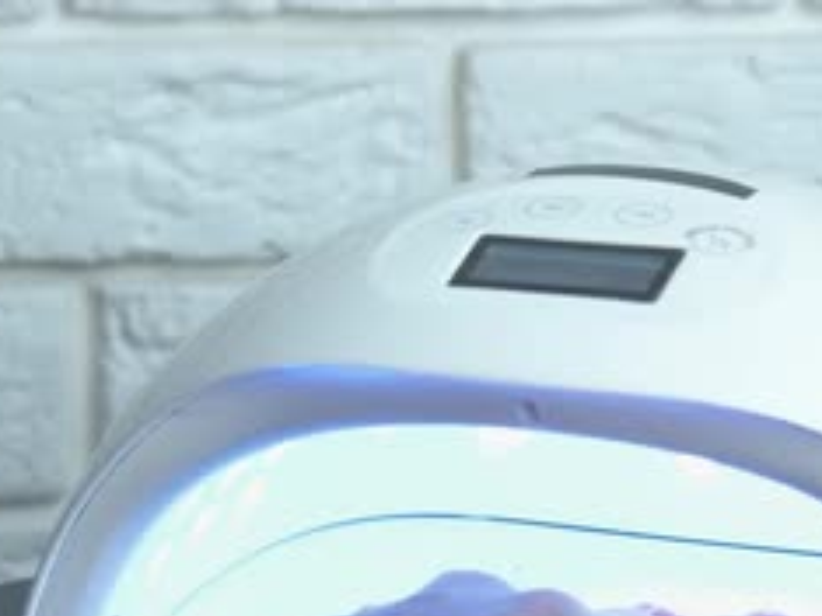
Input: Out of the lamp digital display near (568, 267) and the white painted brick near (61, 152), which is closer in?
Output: lamp digital display
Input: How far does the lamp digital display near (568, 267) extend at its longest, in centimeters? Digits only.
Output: 4.3
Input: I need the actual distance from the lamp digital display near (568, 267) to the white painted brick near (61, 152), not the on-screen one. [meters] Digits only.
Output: 0.283
